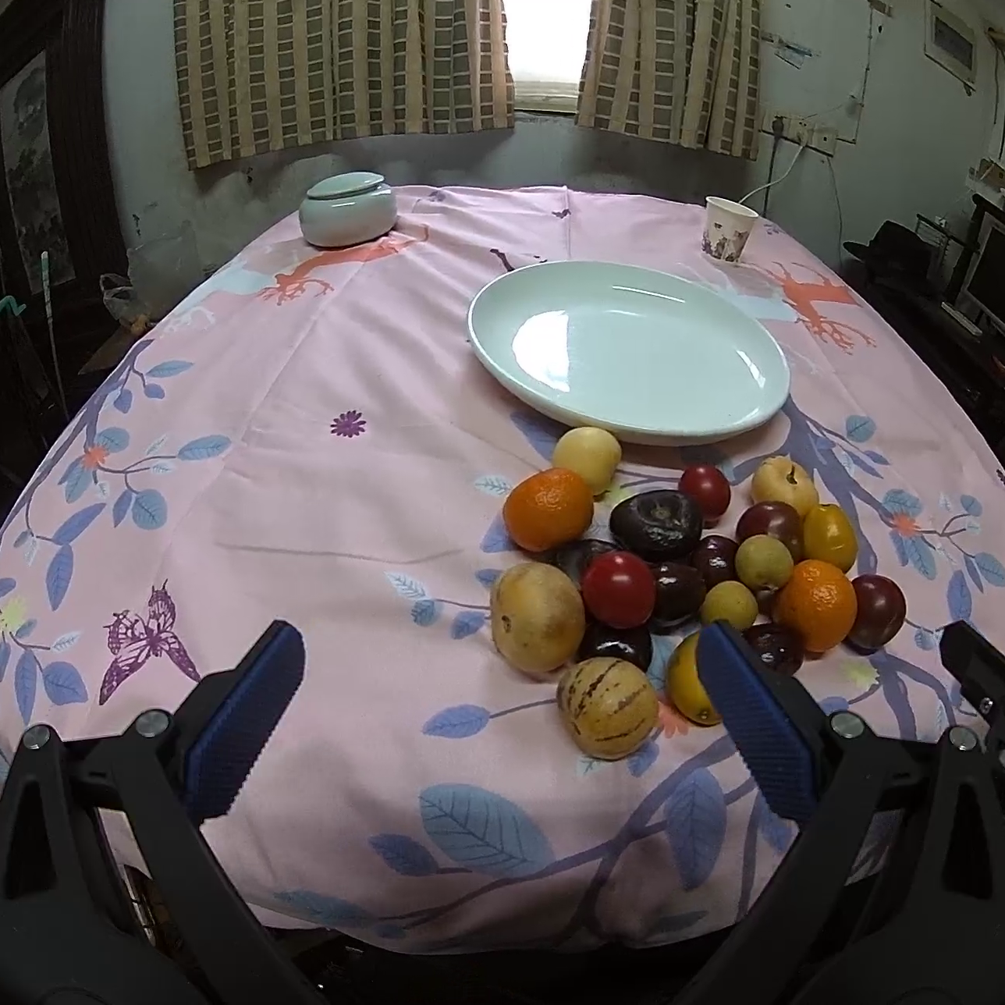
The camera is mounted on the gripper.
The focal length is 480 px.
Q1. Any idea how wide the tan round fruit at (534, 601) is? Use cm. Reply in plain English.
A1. I'd estimate 3.8 cm.

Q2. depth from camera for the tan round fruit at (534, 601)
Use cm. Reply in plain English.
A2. It's roughly 18.3 cm from the lens.

